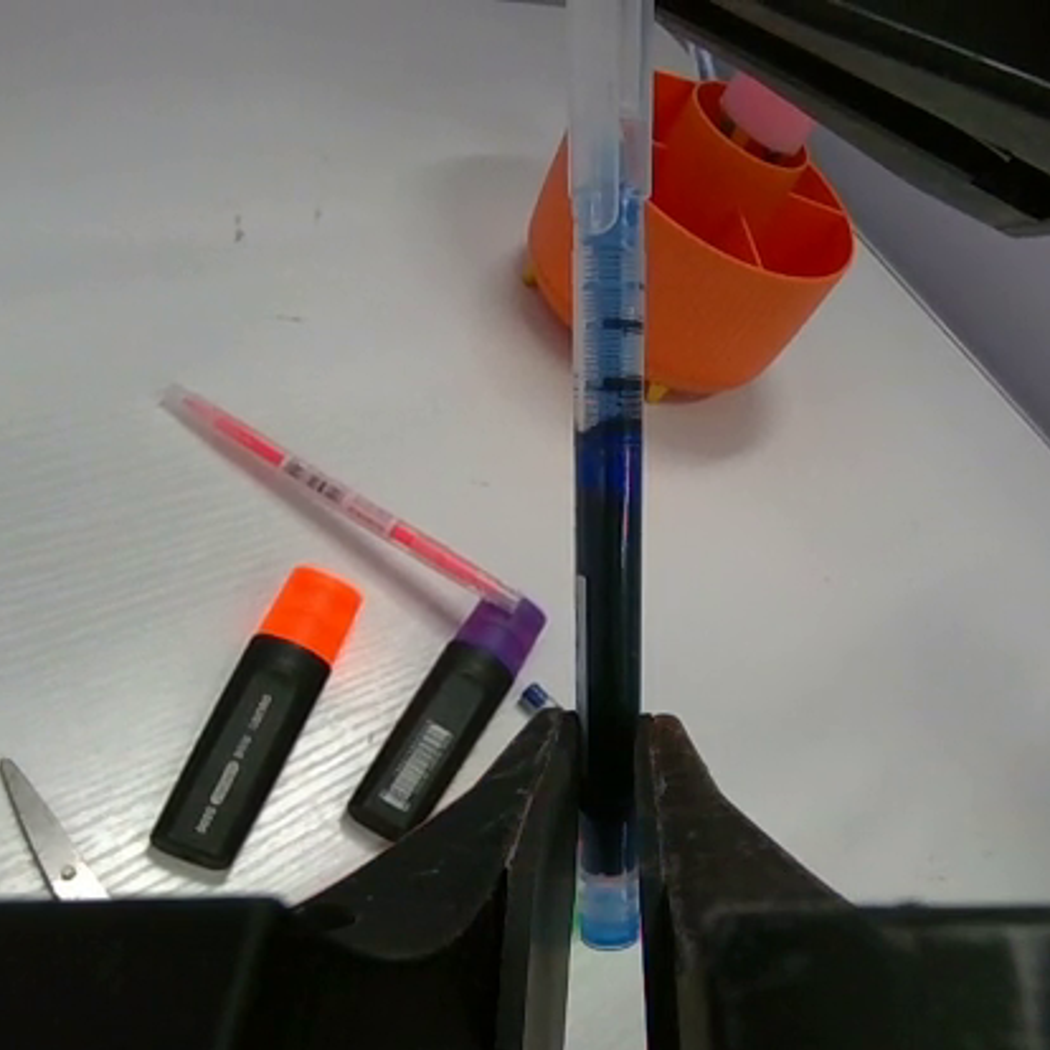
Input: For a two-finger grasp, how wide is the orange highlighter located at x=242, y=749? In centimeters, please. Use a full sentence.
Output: In reality, the orange highlighter located at x=242, y=749 is 2.5 cm wide.
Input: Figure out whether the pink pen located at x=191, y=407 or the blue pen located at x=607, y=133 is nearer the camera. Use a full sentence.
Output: Looking at the blue pen located at x=607, y=133 and the pink pen located at x=191, y=407, the camera sits closer to the blue pen.
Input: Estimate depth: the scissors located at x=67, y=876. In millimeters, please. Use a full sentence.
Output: The scissors located at x=67, y=876 appears at a camera distance of 265 mm.
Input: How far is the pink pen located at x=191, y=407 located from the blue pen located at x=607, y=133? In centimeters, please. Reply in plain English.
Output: Straight-line distance, the pink pen located at x=191, y=407 to the blue pen located at x=607, y=133: 29.2 cm.
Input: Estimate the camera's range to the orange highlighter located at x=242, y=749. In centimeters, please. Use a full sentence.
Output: The orange highlighter located at x=242, y=749 appears at a camera distance of 29.5 cm.
